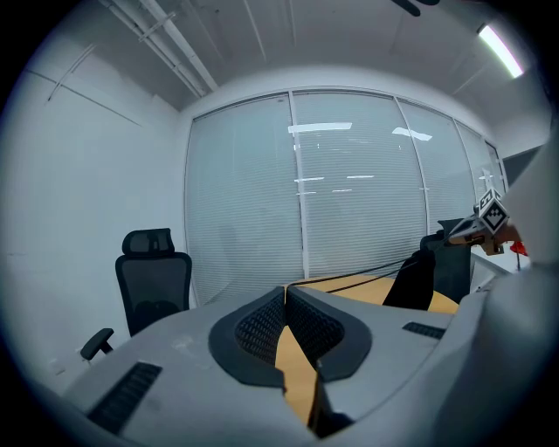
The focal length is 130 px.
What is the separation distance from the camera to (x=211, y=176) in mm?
1046

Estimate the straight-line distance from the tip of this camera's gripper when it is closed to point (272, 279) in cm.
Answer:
95.3

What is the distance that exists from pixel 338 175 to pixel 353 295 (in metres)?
0.790

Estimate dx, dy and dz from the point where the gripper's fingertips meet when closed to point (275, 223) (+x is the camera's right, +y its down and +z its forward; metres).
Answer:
(-0.048, -0.045, 0.858)

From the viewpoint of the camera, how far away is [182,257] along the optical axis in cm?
66.9

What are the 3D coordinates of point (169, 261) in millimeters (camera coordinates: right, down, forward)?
(-661, 229, 625)

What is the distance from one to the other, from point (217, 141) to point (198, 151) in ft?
0.741

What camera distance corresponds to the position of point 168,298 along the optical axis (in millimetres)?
561

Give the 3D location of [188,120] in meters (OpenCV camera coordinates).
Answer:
(-1.036, -1.141, 1.070)

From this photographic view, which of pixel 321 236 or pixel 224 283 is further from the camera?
pixel 224 283

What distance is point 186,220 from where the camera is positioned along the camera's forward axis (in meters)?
1.090

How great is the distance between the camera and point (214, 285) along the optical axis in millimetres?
1055

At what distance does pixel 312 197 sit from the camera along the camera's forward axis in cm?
92.6

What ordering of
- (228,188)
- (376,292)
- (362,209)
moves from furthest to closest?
(228,188)
(362,209)
(376,292)

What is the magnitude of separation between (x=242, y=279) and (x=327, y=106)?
1.662m

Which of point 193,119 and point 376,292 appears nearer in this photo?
point 376,292

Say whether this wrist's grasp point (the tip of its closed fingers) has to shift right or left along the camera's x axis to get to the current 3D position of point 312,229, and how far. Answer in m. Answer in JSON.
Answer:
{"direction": "right", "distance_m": 0.215}

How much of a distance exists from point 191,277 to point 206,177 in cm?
96.2

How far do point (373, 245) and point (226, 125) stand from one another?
5.358ft

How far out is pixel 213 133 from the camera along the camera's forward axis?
1.047 m

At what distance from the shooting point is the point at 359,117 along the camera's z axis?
2.799 ft

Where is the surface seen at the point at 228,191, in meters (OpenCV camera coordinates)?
(-0.431, -0.256, 1.023)

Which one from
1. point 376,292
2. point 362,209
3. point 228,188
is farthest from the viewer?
point 228,188

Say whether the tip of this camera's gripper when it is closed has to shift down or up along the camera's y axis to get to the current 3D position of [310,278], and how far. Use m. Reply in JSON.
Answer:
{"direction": "down", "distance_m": 0.352}

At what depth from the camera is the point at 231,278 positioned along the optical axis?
3.368ft

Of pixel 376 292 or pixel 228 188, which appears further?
pixel 228 188

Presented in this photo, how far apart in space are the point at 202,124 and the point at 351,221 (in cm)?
169.0
